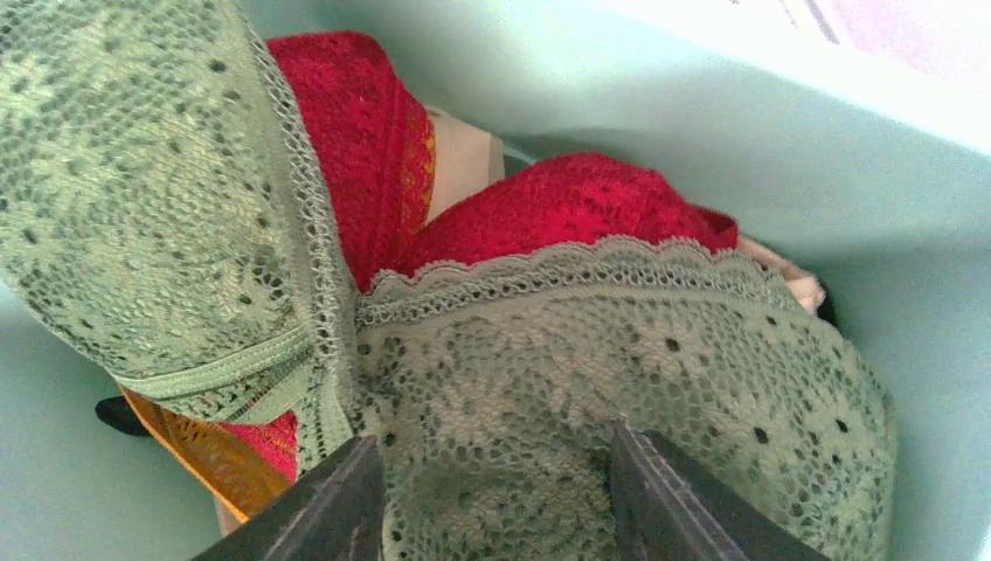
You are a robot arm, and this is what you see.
(1) Are the gripper and the red cloth @ 583,198 aligned to within 0.8 inches? (yes/no)
Solution: No.
